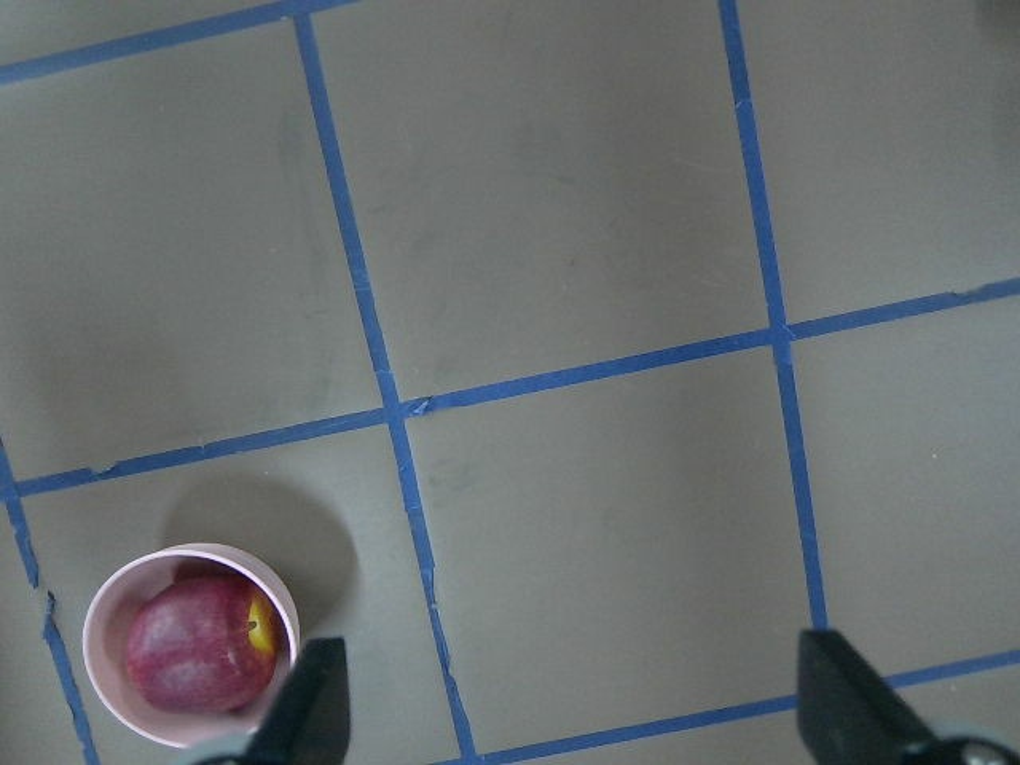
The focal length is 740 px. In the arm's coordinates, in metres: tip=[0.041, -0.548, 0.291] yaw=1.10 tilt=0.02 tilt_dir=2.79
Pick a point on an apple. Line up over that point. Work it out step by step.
Apple: at (203, 638)
Going straight down, the gripper lands at: (538, 439)
Offset right in the image ≈ -0.190 m
Offset up in the image ≈ -0.101 m
Image right, in the arm's axes = (cos(yaw), sin(yaw)) = (cos(1.10), sin(1.10)) = (0.454, 0.891)
Image up, in the arm's axes = (-sin(yaw), cos(yaw)) = (-0.891, 0.454)
Move = offset right × image right + offset up × image up = -0.190 × (0.454, 0.891) + (-0.101) × (-0.891, 0.454) = (0.004, -0.215) m
Goal = tip + move = (0.041, -0.548) + (0.004, -0.215) = (0.045, -0.763) m
Distance to move = √(0.004² + (-0.215)²) = 0.215 m
Lined up before moving (within 0.02 m)? 0.215 ≥ 0.02, so no
